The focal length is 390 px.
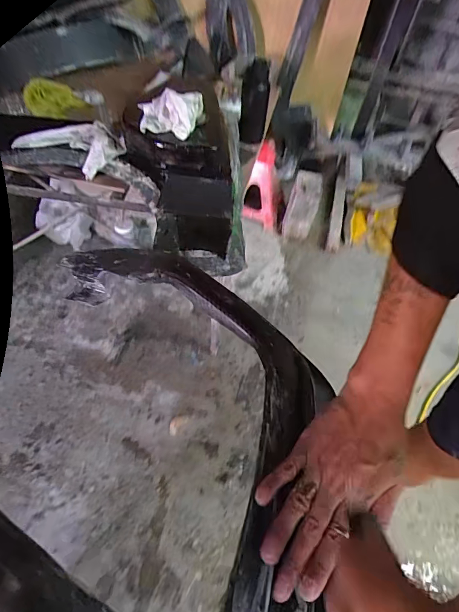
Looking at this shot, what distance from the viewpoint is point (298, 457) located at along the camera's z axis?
0.347m

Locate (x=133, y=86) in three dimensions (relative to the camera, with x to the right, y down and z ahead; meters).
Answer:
(-0.366, -0.843, 1.505)

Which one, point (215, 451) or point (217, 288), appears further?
point (215, 451)

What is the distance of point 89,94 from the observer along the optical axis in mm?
1551

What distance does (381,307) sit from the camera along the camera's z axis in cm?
36.0

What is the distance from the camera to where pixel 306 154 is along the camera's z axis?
182.1 cm

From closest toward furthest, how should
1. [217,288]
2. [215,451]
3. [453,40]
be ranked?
1. [217,288]
2. [215,451]
3. [453,40]

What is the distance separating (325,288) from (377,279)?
0.239 m

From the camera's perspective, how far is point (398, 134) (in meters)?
1.801

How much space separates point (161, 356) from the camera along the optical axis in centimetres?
132.7

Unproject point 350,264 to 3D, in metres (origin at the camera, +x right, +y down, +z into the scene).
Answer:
(0.492, -0.168, 1.599)

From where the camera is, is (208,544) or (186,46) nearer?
(208,544)

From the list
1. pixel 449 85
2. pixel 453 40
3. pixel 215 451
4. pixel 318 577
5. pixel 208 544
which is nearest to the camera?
pixel 318 577

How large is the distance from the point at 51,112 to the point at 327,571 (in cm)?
166.5

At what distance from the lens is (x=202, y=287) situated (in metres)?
0.477

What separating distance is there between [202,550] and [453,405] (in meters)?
0.763

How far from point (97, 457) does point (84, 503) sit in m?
0.121

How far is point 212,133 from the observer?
0.924 meters

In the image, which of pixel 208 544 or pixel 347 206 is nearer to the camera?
pixel 208 544

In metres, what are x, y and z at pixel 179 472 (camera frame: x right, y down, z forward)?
(-0.141, 0.469, 1.109)

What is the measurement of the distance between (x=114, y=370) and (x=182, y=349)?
0.232m

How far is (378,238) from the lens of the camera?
167.6 centimetres

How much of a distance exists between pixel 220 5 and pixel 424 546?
231.0cm
